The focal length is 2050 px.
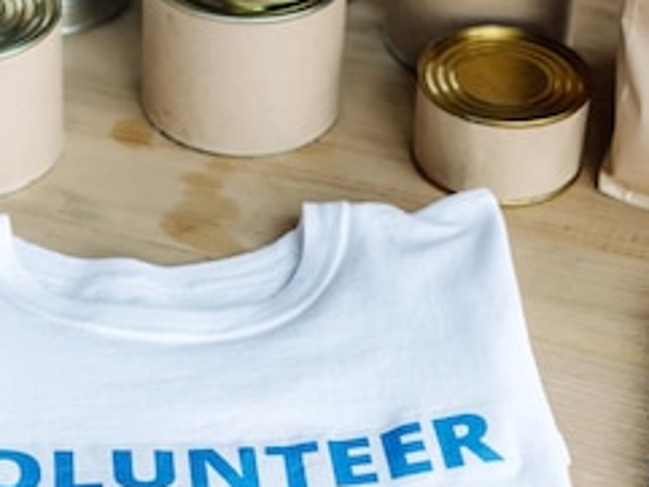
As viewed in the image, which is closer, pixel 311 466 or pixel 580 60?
pixel 311 466

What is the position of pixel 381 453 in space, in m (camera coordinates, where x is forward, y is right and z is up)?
(0.89, 0.02, -0.09)

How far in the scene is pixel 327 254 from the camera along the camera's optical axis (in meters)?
1.00

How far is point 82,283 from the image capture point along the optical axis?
984 millimetres

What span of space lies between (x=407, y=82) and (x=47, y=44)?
0.77ft

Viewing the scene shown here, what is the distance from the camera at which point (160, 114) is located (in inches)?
43.7

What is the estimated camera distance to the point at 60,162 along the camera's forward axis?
3.60 feet

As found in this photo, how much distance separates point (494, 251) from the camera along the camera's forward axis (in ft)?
3.27

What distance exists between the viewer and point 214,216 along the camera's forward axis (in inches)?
42.0

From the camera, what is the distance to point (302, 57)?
3.52 feet

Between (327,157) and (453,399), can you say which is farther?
(327,157)

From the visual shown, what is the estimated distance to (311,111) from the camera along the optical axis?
110 centimetres

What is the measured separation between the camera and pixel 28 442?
2.90 feet

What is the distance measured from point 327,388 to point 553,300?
15cm

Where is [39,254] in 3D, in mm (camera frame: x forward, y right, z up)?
(999, -138, -5)

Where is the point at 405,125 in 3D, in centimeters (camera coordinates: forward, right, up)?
(114, 4, 7)

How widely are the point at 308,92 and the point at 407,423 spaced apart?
0.25m

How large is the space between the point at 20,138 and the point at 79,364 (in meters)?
0.17

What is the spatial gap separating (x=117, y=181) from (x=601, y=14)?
33 centimetres

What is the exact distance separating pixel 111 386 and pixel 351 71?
0.33 metres

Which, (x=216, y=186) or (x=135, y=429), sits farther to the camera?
(x=216, y=186)
